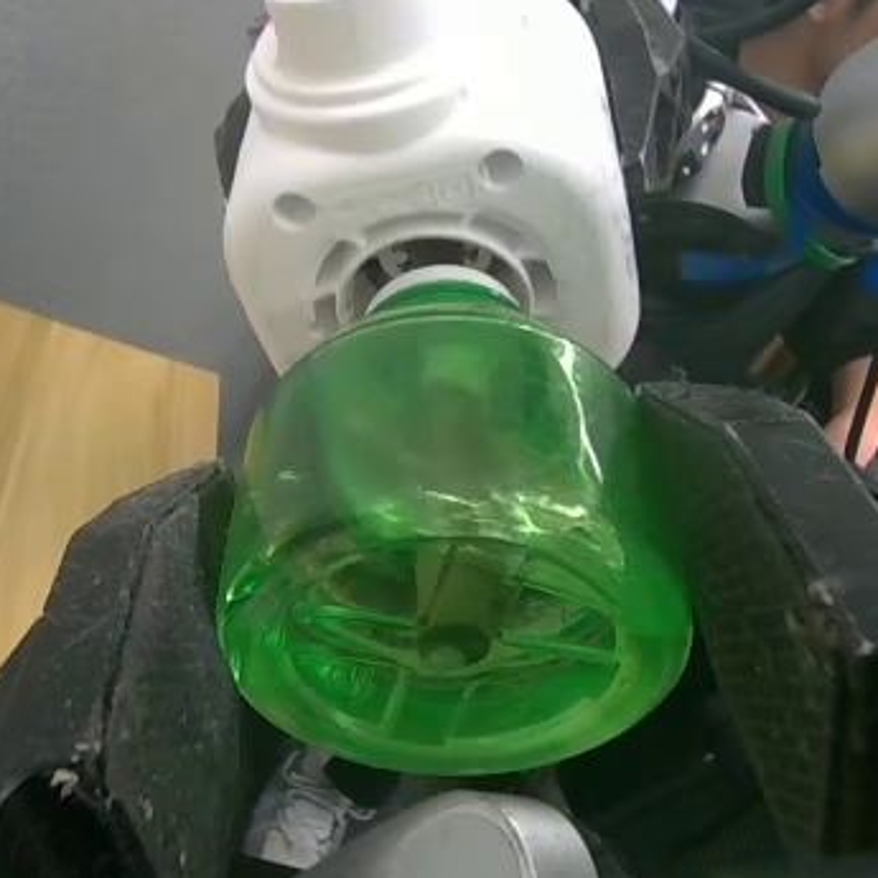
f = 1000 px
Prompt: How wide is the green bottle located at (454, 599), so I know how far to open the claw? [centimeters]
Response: 4.2 centimeters

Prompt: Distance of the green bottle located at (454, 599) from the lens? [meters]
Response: 0.092 meters

